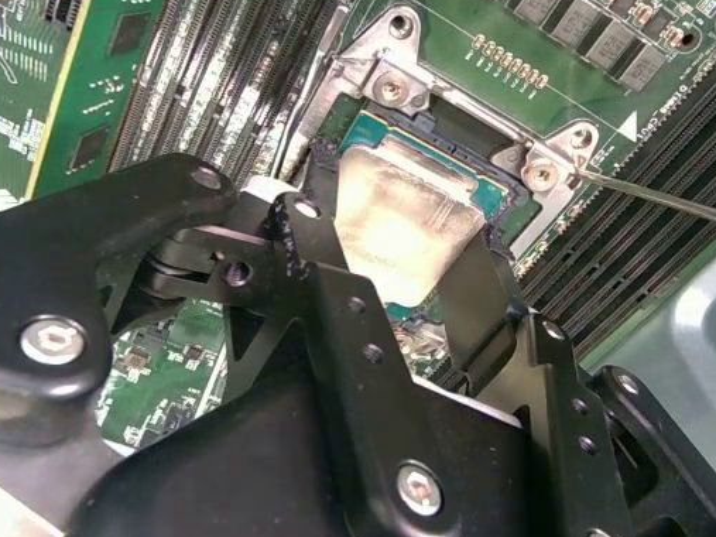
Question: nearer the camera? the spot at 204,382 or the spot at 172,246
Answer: The spot at 172,246 is closest.

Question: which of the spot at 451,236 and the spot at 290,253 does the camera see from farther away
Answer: The spot at 451,236, I'd say.

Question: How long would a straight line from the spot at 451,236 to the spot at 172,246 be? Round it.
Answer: Around 3 inches, point to point.

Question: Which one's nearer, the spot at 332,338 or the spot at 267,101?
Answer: The spot at 332,338 is closest.

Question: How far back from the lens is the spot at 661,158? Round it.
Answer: Roughly 6 inches from the viewpoint.

